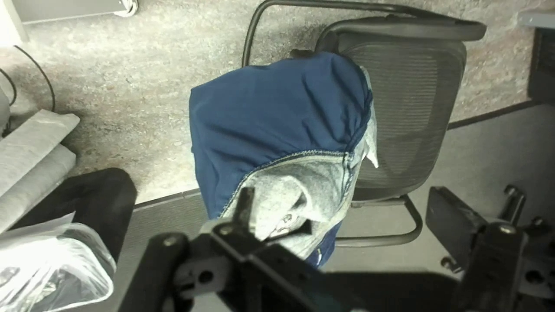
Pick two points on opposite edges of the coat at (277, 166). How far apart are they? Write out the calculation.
True span ≈ 25.8 cm
Edge pixels: (196, 179), (376, 151)
Span in the image = √((376 − 196)² + (179 − 151)²) = 182 px
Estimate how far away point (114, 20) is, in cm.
115.5
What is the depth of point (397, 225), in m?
1.769
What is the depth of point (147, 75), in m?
1.259
